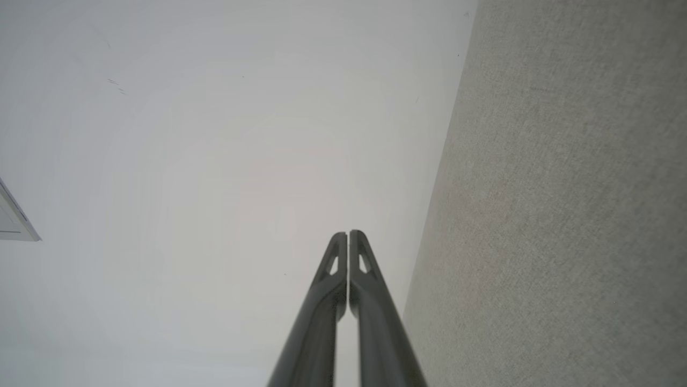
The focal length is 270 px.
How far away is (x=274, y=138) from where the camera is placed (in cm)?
49.1

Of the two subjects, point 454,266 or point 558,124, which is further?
point 454,266

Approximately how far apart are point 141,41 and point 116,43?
0.135ft

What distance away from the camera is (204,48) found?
1.379 ft

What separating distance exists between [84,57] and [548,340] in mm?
685

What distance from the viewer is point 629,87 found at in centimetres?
12.6

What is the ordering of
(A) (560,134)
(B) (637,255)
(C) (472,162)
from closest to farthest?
(B) (637,255) < (A) (560,134) < (C) (472,162)

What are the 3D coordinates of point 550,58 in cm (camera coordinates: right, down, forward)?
(14.8, -9.5, 18.2)

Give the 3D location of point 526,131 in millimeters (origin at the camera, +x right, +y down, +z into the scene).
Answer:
(144, -48, 204)

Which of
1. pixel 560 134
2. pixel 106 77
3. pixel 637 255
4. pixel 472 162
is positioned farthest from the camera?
pixel 106 77

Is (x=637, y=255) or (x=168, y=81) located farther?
(x=168, y=81)

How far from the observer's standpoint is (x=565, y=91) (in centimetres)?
16.7

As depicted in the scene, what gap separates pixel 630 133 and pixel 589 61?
0.054m

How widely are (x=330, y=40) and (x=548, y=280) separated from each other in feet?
1.434

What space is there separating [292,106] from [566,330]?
1.491 ft

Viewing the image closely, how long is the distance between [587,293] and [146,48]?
599 mm

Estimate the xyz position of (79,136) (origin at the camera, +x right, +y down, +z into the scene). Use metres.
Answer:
(-0.474, -0.102, 0.458)

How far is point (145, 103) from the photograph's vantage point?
1.451 ft

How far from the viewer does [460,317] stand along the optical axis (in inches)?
11.72

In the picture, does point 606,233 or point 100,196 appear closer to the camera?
point 606,233

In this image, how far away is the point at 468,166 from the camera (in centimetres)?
30.0

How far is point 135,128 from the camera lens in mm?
458

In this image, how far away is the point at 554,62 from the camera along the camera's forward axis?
17.8 centimetres
